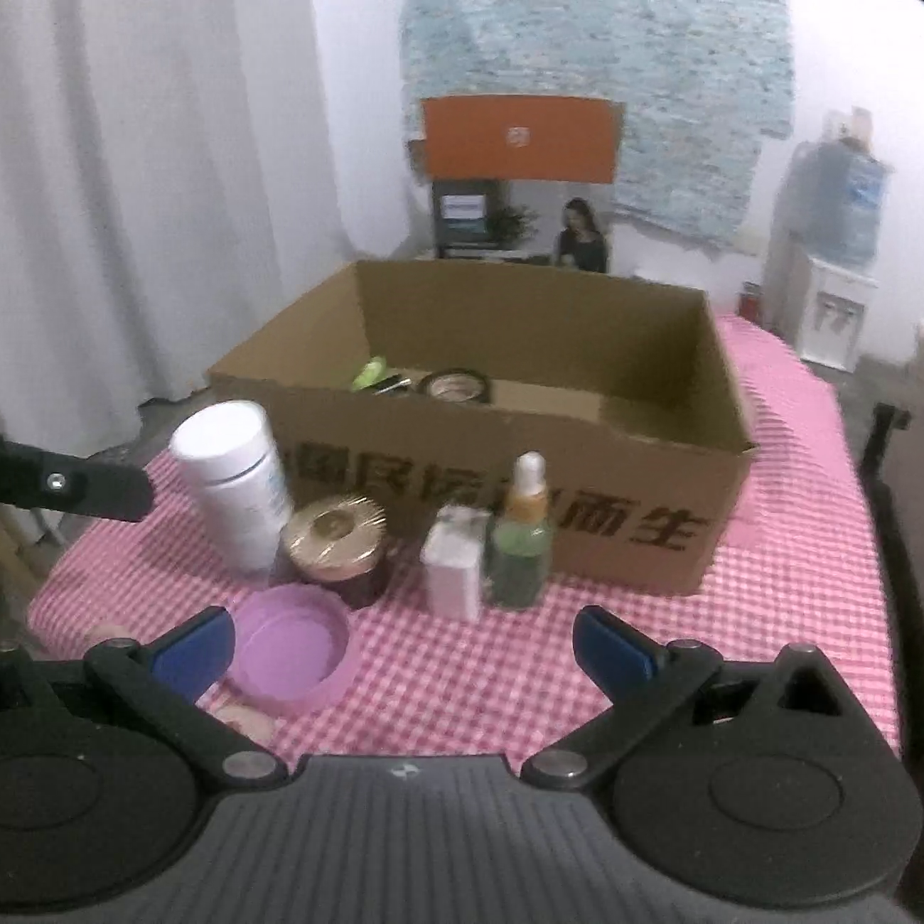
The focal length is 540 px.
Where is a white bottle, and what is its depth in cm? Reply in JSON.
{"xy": [232, 484], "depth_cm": 26.2}
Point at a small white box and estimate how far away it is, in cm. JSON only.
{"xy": [453, 569], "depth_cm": 27.0}
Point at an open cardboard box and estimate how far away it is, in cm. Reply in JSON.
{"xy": [623, 498], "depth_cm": 25.8}
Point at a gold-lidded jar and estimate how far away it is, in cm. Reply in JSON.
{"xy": [335, 544], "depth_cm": 29.0}
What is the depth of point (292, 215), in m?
1.383
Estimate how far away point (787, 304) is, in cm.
133.4
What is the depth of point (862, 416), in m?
1.102
